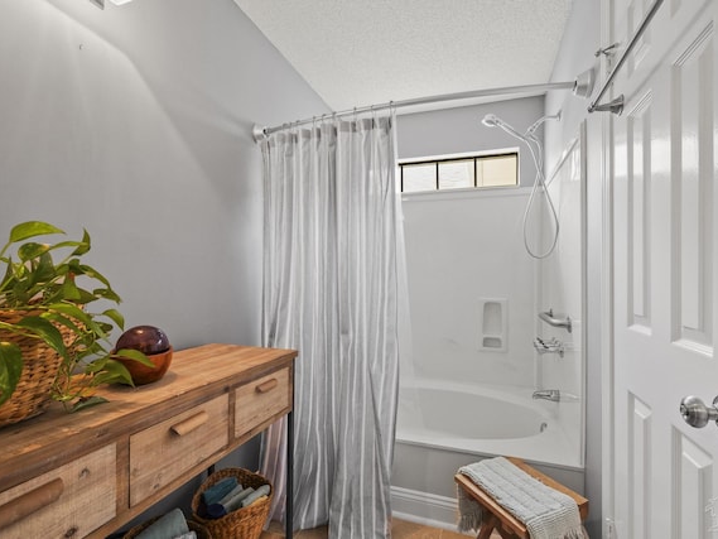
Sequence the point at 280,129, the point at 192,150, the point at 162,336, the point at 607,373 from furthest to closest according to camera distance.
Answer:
the point at 280,129, the point at 192,150, the point at 607,373, the point at 162,336

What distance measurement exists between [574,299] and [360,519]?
140 cm

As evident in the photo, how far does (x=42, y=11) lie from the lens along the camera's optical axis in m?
1.05

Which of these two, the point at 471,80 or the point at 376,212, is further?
the point at 471,80

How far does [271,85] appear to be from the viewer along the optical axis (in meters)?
2.08

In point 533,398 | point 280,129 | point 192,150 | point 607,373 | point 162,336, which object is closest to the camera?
point 162,336

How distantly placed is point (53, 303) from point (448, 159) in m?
2.90

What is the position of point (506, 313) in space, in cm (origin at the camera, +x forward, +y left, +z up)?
(260, -108, -32)

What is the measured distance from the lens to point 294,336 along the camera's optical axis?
175 centimetres

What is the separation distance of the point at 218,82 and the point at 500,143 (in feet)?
6.90

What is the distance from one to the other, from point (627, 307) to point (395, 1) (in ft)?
5.42

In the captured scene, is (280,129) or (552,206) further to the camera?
(552,206)

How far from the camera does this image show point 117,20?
49.2 inches

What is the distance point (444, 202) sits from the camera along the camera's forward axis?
2.77 m

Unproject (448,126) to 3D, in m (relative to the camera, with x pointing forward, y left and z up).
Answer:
(2.97, -0.75, 1.18)

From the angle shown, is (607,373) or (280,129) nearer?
(607,373)

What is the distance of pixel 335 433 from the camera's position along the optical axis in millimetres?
1700

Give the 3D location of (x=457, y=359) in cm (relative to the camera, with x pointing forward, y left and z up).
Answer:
(270, -75, -68)

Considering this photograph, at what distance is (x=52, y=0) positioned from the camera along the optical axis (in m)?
1.07

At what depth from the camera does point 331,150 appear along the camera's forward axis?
1725 mm

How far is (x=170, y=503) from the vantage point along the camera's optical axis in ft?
4.60

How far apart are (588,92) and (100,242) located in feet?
5.94

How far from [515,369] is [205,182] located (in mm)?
2303
